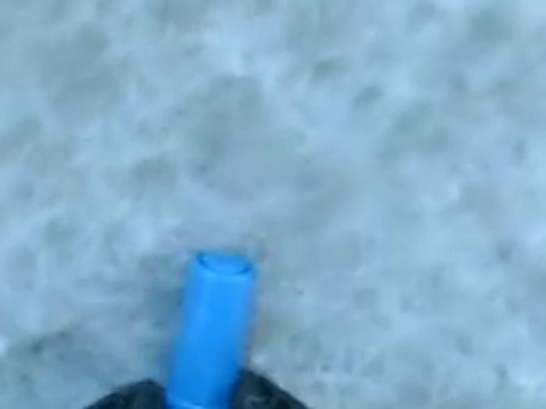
Q1. Along the viewing direction, how far away is pixel (x=525, y=363)? A rough figure will do.
A1. Roughly 12 centimetres.

Q2. How far from pixel (x=294, y=276) is pixel (x=498, y=296)? A rough figure will do.
A2. Roughly 3 centimetres.

Q3. What's the distance between the blue-capped pen at pixel (x=208, y=329) and pixel (x=523, y=2)? A rough figure will do.
A3. Roughly 6 centimetres.

Q4. I want to know how far the blue-capped pen at pixel (x=208, y=329) is from the camera. A rough figure will do.
A4. Roughly 11 centimetres.

Q5. So is pixel (x=523, y=2) further from the camera than 4.7 centimetres, would you say?
A5. Yes.

Q6. How far is pixel (x=182, y=395) from me, looking through this camera? A rough figure will do.
A6. Roughly 11 centimetres.

Q7. Tell me the distance between pixel (x=217, y=41) and pixel (x=525, y=363). A rough figure will do.
A7. Roughly 7 centimetres.

Q8. From the viewpoint of this shot, is pixel (x=498, y=296) under 7 centimetres away?
A8. No.

